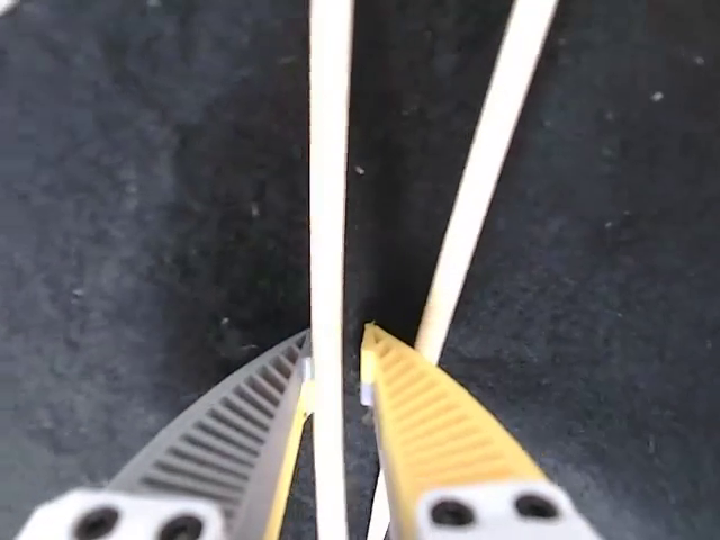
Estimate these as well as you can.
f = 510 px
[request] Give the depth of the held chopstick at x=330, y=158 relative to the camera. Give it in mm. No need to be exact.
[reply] Roughly 108 millimeters
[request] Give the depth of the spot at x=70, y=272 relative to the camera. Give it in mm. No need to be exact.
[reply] Roughly 131 millimeters
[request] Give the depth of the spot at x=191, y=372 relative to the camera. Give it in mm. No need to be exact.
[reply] Roughly 143 millimeters
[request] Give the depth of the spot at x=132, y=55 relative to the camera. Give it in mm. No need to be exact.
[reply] Roughly 110 millimeters
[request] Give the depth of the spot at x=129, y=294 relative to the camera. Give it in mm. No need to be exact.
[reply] Roughly 133 millimeters
